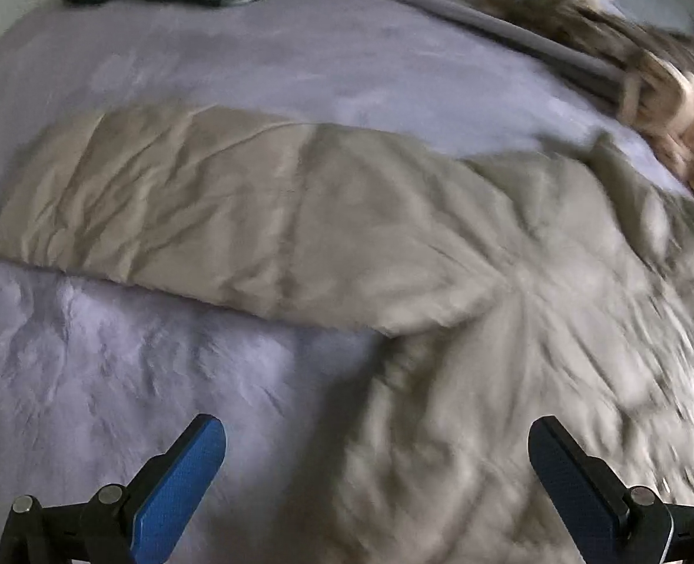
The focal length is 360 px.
1. Need to know the nearer one: the spot at pixel (411, 426) or the spot at pixel (520, 317).
the spot at pixel (411, 426)
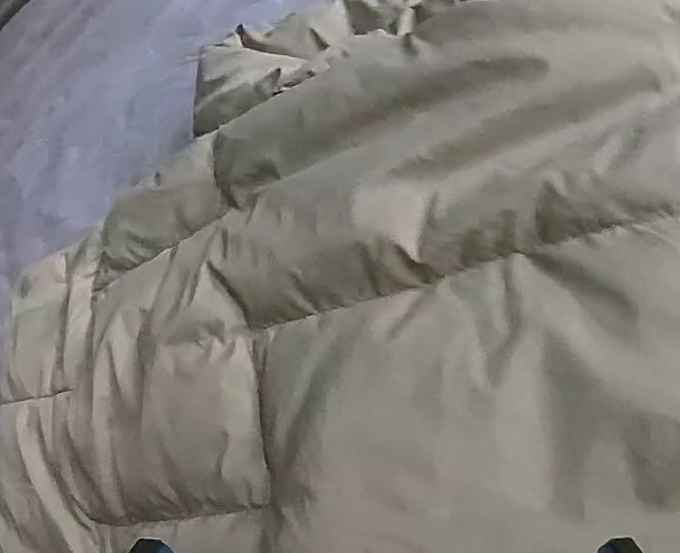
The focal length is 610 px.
2. Need to know the nearer one: the spot at pixel (19, 165) or the spot at pixel (422, 454).
the spot at pixel (422, 454)
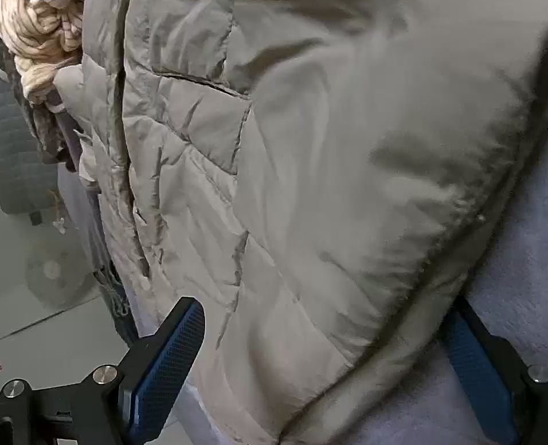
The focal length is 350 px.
3. Need to know the nearer one: the spot at pixel (419, 78) or the spot at pixel (441, 418).
the spot at pixel (419, 78)
